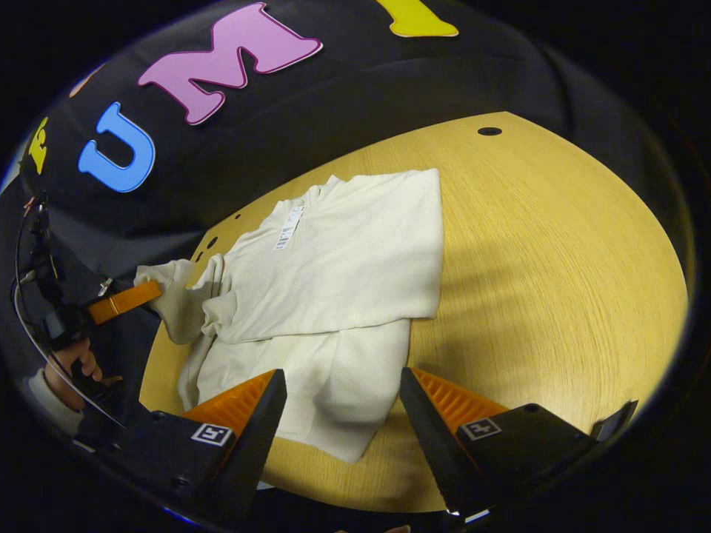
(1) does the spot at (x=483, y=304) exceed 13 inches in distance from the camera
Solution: No.
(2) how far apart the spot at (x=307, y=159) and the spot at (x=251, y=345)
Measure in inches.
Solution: 21.4 inches.
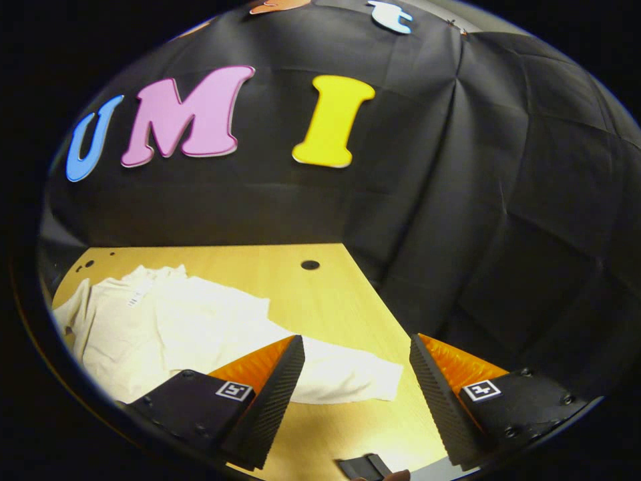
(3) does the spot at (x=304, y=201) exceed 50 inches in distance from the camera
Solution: No.
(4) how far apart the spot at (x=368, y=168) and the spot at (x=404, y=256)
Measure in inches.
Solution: 13.5 inches.
